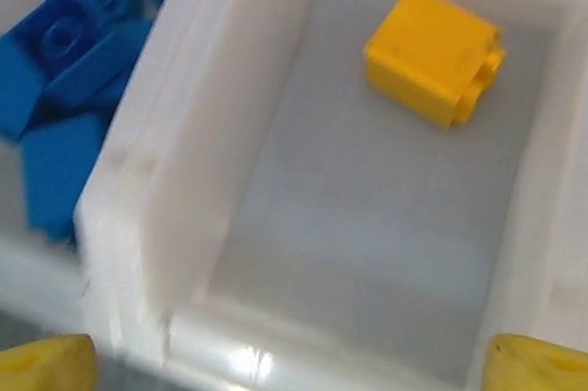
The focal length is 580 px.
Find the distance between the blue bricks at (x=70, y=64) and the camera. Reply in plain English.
It's 8.2 inches away.
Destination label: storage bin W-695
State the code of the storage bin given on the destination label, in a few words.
Storage bin W-695
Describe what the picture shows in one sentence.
A yellow toy brick lies in a white bin, with several blue toy bricks beyond the bin's left wall and yellow gripper tips at the bottom corners.
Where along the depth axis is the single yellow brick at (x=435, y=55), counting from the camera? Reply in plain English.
8.1 inches, roughly.
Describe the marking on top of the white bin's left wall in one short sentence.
It has faint brownish smudges.
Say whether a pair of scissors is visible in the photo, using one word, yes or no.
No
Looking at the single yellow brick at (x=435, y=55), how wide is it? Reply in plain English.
1.8 inches wide.
